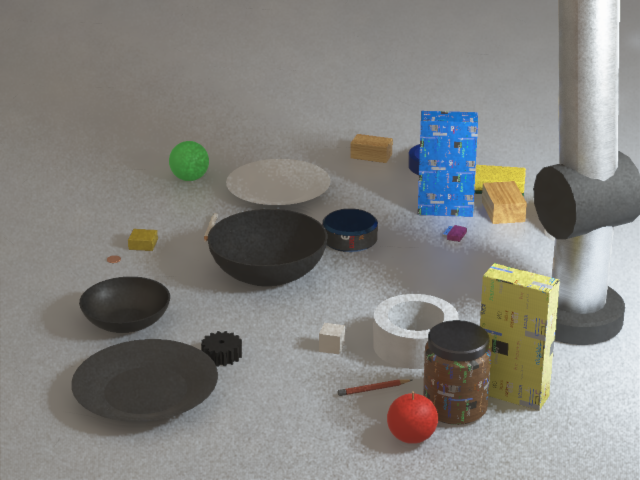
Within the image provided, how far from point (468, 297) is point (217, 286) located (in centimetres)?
36.3

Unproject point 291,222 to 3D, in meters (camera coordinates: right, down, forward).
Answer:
(-0.043, -0.026, 2.117)

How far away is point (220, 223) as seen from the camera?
2.08 meters

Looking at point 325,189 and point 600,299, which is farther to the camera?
point 325,189

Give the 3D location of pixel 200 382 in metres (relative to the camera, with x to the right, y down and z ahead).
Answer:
(-0.153, 0.183, 1.803)

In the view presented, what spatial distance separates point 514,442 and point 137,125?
1.11 metres

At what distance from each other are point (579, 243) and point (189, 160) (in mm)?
726

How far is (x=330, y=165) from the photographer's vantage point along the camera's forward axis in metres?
2.39

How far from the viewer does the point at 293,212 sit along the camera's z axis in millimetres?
2111

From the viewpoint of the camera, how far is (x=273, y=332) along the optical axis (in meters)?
1.93

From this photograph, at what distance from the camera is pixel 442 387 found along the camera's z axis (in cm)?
171.3

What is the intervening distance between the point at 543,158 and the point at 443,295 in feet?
1.64

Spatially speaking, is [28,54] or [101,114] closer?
[101,114]

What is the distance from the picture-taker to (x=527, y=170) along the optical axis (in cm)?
237.3

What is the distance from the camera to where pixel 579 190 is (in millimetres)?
1797

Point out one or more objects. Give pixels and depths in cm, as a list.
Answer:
- box (519, 333): 172.8 cm

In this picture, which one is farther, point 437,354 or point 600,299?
point 600,299

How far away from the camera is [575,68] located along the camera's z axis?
176.4cm
